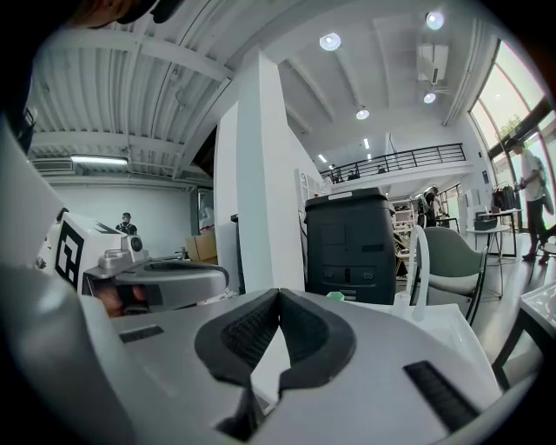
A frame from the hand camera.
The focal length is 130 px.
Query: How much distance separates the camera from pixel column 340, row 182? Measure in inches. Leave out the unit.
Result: 208.8
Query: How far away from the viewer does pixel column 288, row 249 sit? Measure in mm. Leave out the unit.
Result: 587
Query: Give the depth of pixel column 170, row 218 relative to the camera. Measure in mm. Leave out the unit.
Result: 2857
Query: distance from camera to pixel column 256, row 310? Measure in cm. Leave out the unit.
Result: 7.6
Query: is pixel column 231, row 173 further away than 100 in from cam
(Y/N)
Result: N
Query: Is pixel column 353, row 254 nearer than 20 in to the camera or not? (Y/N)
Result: N
